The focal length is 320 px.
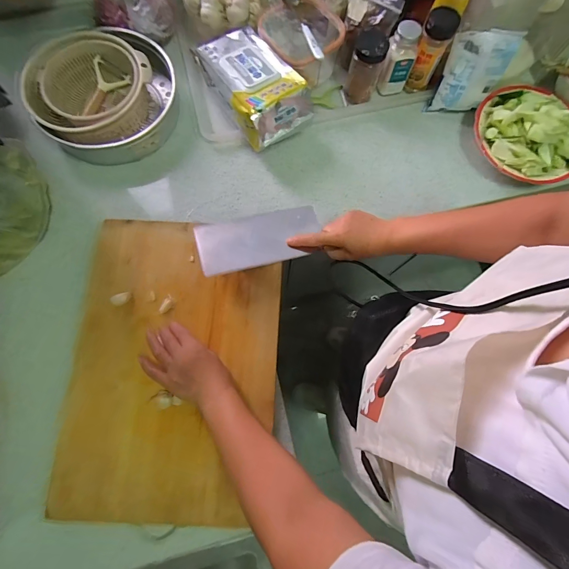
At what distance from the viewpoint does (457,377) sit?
7.92 inches

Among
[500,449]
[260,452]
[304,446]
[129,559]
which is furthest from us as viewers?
[304,446]

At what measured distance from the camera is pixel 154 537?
0.471 m

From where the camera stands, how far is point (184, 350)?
0.463m

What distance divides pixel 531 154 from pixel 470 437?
591mm

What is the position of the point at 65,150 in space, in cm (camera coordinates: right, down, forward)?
(-41.2, -25.1, 60.4)

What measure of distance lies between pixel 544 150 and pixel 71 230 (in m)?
0.858

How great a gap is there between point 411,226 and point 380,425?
0.972 feet

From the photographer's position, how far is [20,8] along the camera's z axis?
63.4 cm

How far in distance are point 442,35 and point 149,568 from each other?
95.6cm

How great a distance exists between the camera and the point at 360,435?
29.8 cm

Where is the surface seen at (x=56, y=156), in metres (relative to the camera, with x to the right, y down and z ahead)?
(-0.428, -0.240, 0.603)

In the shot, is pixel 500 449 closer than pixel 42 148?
Yes

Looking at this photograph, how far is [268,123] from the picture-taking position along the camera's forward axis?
53.4 cm

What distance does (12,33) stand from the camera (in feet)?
2.154

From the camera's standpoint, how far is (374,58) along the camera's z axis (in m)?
0.552

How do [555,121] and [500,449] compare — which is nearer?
[500,449]

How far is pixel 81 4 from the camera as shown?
0.654 m

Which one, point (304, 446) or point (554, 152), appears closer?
point (554, 152)

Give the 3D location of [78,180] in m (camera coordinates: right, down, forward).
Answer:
(-0.380, -0.192, 0.593)

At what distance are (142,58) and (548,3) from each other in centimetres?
68.4

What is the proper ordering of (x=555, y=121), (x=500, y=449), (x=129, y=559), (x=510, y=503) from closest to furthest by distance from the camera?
(x=510, y=503) < (x=500, y=449) < (x=129, y=559) < (x=555, y=121)

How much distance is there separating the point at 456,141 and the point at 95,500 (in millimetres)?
881
